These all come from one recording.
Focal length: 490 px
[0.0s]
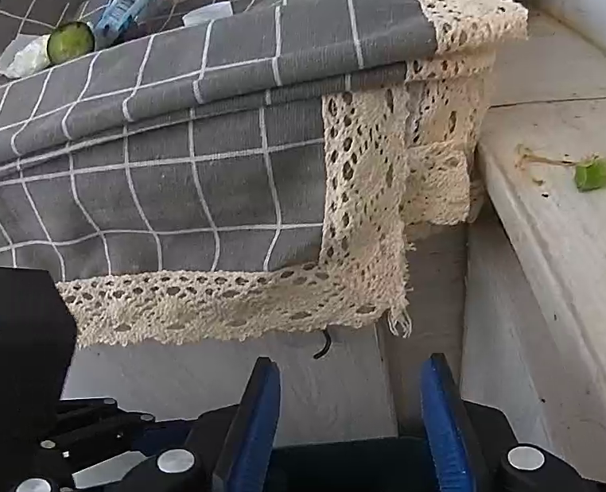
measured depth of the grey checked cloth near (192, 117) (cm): 19.5
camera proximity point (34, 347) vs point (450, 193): point (34, 347)
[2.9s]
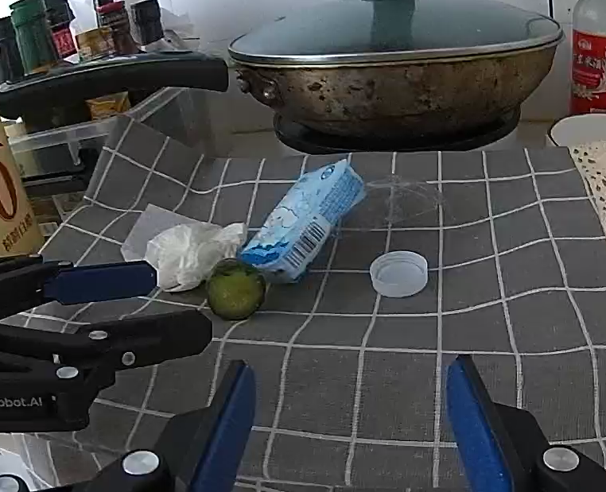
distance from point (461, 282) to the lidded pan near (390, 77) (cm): 14.8
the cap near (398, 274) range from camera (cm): 25.9
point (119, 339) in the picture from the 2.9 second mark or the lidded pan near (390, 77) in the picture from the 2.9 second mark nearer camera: point (119, 339) in the picture from the 2.9 second mark
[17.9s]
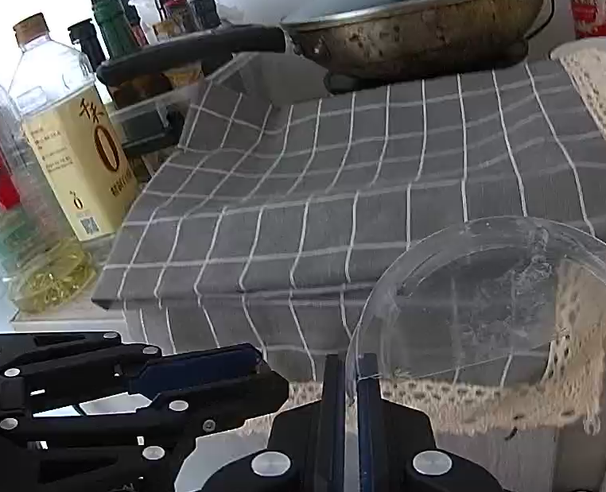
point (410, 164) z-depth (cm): 34.6
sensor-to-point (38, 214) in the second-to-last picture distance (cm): 42.2
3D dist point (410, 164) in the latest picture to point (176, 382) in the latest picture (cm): 23.5
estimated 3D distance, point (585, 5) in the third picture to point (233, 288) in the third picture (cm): 56.6
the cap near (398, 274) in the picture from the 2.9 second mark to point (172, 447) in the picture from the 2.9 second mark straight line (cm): 19.1
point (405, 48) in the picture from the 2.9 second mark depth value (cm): 29.9
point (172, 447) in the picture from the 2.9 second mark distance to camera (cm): 8.6
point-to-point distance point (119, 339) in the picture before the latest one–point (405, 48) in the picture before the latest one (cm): 25.0
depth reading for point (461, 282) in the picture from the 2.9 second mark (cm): 24.8
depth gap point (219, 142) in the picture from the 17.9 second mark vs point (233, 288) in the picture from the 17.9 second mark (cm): 17.2
